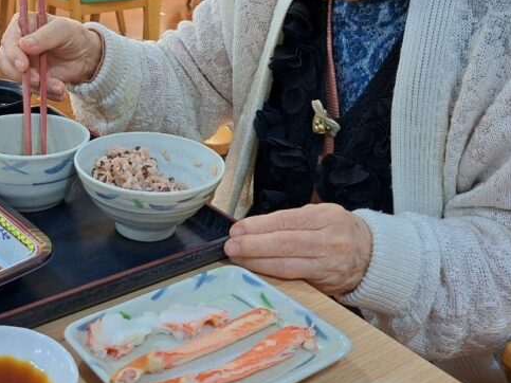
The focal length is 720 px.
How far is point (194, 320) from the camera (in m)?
0.662
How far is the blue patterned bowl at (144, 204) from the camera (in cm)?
79.2
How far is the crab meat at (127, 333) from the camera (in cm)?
63.1
